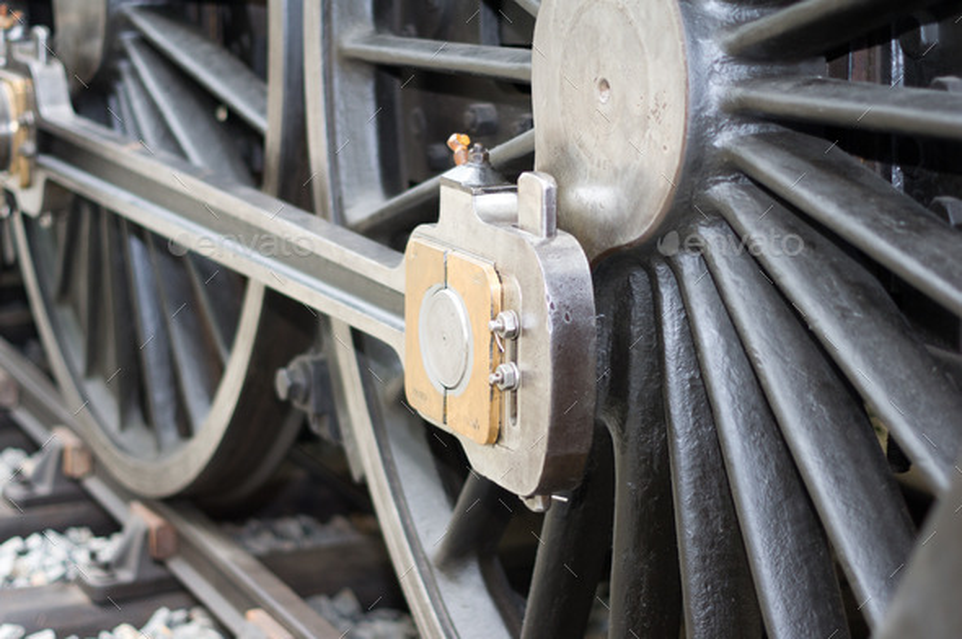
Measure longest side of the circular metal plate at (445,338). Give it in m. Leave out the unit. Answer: 0.12
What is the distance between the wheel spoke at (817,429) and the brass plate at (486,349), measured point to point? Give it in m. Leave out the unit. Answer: 0.42
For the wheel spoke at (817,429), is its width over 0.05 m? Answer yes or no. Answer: Yes.
